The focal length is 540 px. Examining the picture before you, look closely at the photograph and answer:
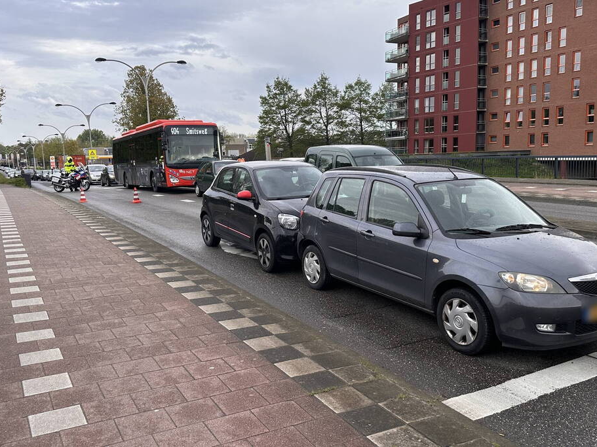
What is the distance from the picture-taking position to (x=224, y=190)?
30.4 ft

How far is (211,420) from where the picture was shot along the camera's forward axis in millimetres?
3263

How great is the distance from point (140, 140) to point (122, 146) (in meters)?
4.65

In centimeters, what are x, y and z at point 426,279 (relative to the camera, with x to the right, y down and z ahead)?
(114, 50, 475)

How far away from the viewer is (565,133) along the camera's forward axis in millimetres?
50577

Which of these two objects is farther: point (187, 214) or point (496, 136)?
point (496, 136)

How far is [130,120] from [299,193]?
184ft

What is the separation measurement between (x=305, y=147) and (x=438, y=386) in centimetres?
6447

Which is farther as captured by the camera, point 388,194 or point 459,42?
point 459,42

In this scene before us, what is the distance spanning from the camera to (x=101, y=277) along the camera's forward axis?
7.26 meters

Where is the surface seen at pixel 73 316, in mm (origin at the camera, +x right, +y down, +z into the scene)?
(-2278, 941, 5492)

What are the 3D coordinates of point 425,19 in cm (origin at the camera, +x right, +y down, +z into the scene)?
(1527, -2455, 6422)

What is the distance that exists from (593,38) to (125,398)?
180ft

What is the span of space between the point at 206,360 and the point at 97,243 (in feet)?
21.9

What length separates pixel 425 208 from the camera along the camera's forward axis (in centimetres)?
507

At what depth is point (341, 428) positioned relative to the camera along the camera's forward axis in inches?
125

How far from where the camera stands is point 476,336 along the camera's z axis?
14.2 feet

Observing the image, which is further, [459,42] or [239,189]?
[459,42]

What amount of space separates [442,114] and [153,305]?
61.8 m

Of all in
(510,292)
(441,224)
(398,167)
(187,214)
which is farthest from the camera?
(187,214)

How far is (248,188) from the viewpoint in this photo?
27.6 ft

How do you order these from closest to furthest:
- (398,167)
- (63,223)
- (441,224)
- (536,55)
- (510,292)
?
(510,292) → (441,224) → (398,167) → (63,223) → (536,55)

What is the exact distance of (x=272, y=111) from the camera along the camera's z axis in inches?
2740
